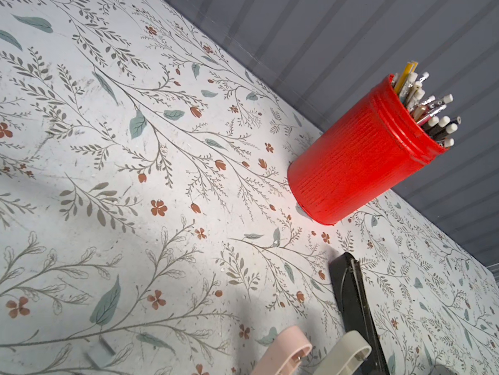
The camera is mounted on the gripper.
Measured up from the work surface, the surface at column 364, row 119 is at 4.7 inches.
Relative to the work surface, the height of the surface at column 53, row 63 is 0.0 inches.
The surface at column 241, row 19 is 1.3 inches above the work surface.
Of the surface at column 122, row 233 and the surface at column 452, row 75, the surface at column 122, row 233 is lower.
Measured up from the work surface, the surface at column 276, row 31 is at 2.1 inches.
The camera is 8.3 inches above the work surface.
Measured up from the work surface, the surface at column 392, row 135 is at 5.2 inches.
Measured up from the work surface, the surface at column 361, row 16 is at 5.7 inches.
